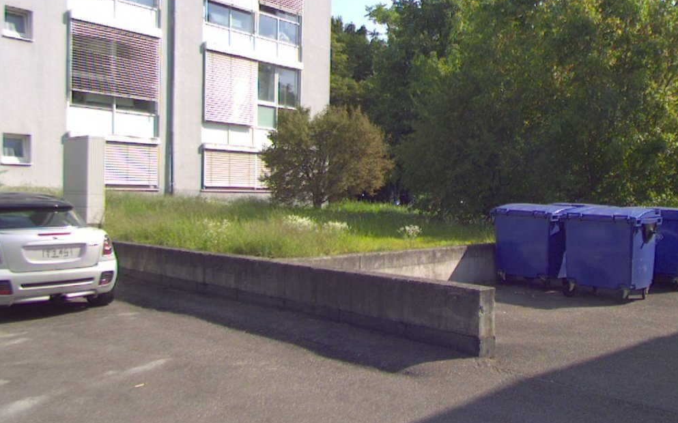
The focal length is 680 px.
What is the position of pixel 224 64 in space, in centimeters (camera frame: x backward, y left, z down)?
(-2257, 370, -465)

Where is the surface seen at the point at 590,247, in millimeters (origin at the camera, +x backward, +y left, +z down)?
(-9757, -3737, 516)

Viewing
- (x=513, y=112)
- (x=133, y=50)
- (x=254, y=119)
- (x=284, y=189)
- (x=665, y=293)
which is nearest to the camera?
(x=665, y=293)

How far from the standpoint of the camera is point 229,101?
2273 centimetres

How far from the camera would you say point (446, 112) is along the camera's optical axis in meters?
16.2

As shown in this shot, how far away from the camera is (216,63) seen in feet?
73.0

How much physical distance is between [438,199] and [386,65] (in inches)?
721

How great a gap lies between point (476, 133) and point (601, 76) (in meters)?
3.35

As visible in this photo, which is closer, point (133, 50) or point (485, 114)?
point (485, 114)

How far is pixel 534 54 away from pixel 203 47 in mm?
10489

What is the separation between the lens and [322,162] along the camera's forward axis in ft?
64.1

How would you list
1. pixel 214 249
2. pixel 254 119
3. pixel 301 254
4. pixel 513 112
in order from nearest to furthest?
pixel 301 254
pixel 214 249
pixel 513 112
pixel 254 119

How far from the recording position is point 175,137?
21.4 m

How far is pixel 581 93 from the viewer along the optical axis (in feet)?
49.3

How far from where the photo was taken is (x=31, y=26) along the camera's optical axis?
18.1 m

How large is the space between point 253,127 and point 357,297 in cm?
1744

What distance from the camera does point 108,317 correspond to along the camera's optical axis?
26.7 feet

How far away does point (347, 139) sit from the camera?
19844mm

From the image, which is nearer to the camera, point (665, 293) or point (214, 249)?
point (214, 249)

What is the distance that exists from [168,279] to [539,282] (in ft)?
19.3

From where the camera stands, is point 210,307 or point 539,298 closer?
point 210,307

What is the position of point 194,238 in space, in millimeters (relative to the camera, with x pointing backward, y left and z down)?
(-10056, 2067, 375)

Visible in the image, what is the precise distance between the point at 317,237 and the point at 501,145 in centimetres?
744
